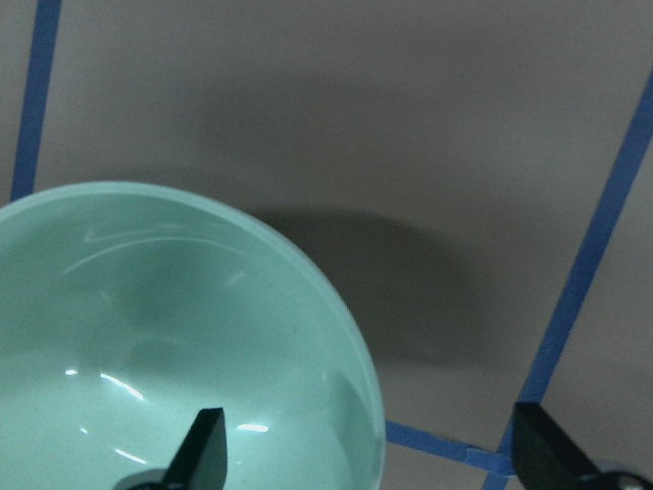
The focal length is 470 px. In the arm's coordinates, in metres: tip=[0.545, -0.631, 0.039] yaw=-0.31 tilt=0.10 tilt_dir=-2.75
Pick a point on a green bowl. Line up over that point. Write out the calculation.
Green bowl: at (155, 305)
Where the gripper would land: (366, 365)
Error right in the image ≈ -0.086 m
Error up in the image ≈ 0.029 m
Image right, in the arm's axes = (cos(yaw), sin(yaw)) = (cos(-0.31), sin(-0.31)) = (0.952, -0.305)
Image up, in the arm's axes = (-sin(yaw), cos(yaw)) = (0.305, 0.952)
Move = error right * image right + error up * image up = -0.086 * (0.952, -0.305) + 0.029 * (0.305, 0.952) = (-0.073, 0.054) m
Goal = tip + move = (0.545, -0.631) + (-0.073, 0.054) = (0.472, -0.577) m
Length of the move = sqrt((-0.073)^2 + 0.054^2) = 0.091 m
Already lined up (within 0.02 m)? 0.091 >= 0.02, so no
